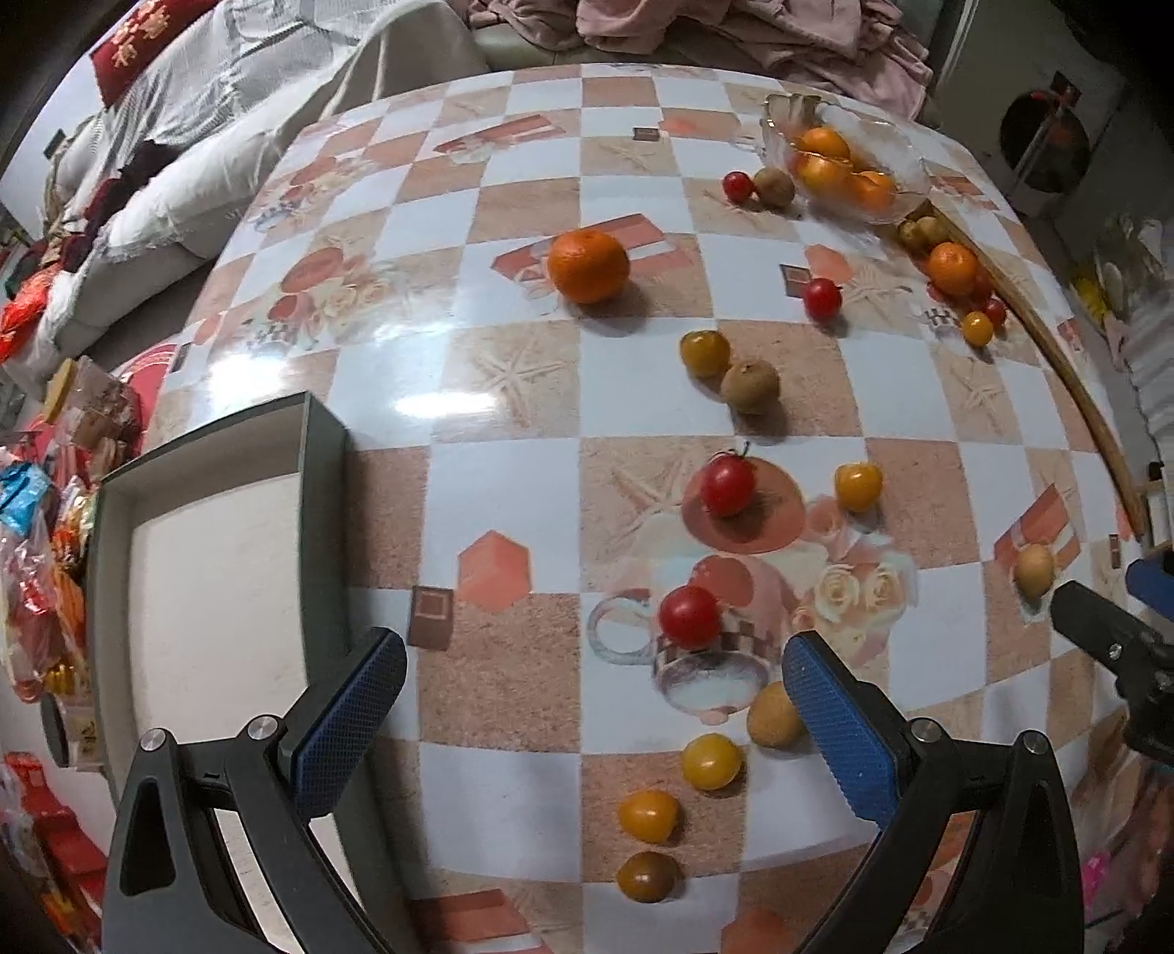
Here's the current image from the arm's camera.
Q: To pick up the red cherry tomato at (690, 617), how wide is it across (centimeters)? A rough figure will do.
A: I'd put it at 2 centimeters.
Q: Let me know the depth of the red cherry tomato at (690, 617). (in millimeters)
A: I'd say 147 millimeters.
